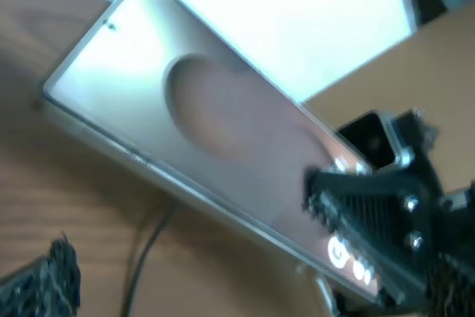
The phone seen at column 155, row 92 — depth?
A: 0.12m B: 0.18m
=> A: 0.12m
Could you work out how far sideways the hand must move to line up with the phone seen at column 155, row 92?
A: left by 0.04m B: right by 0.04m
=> A: left by 0.04m
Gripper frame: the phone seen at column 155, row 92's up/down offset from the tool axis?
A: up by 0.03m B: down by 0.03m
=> A: up by 0.03m
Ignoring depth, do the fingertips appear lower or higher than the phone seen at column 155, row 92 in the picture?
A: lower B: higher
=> A: lower
